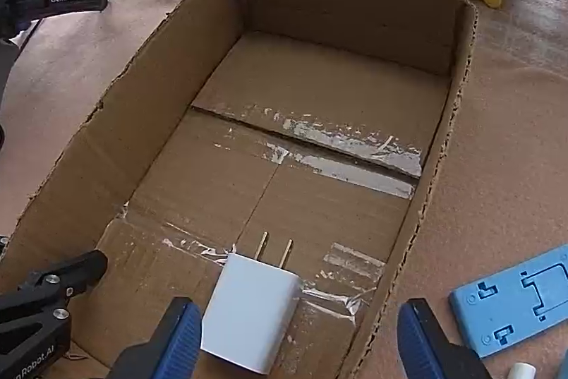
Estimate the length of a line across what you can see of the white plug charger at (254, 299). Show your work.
True size ≈ 3.7 cm
Opposite edges: (216, 284), (292, 315)
Apparent size = √((292 - 216)² + (315 - 284)²) = 82 px
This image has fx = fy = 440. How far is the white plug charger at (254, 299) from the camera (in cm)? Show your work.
Depth = focal length · true size / apparent size = 440 · 3.7 / 82 = 19.9 cm
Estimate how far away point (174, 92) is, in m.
0.266
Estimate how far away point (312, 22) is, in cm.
27.8
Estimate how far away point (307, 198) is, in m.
0.238
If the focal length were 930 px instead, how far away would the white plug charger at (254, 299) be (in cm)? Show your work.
Depth = focal length · true size / apparent size = 930 · 3.7 / 82 = 42.0 cm
